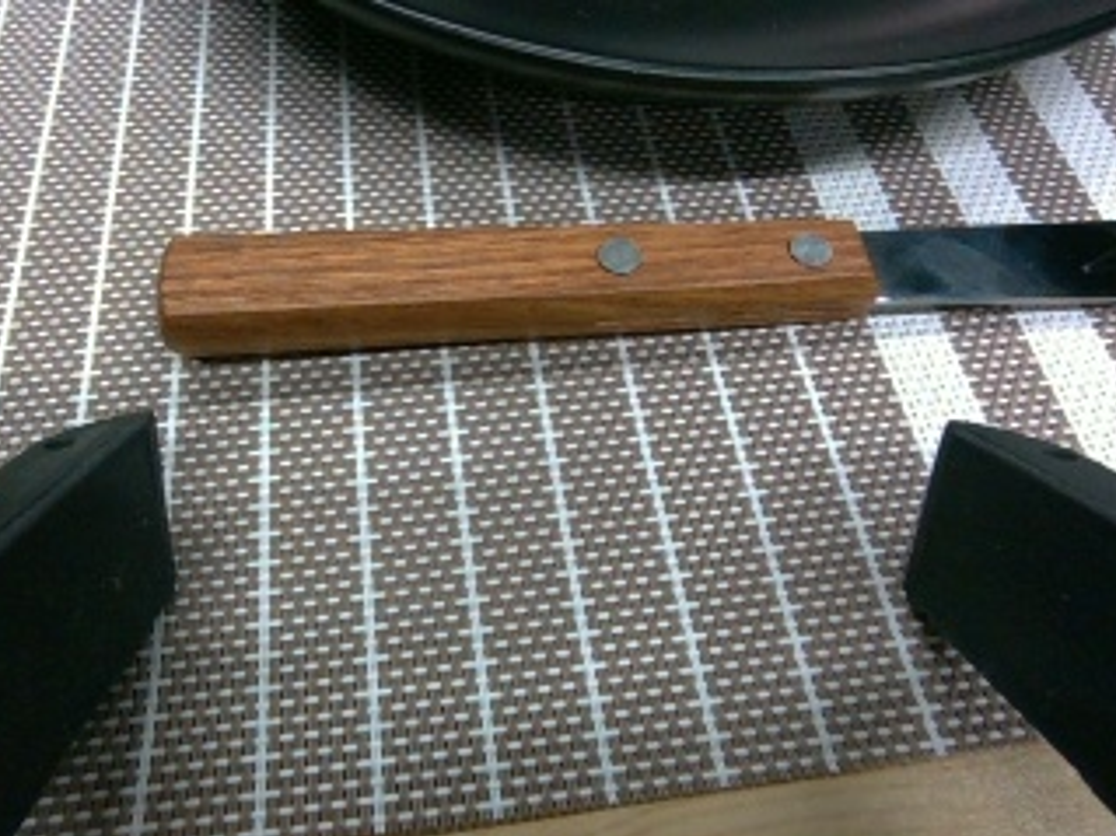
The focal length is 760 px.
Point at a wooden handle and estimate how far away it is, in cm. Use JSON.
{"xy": [285, 292], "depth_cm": 10.1}
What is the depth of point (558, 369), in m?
0.111
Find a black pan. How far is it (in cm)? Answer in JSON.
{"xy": [858, 43], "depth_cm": 11.7}
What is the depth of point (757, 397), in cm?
10.9
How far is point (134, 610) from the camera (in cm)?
7.7
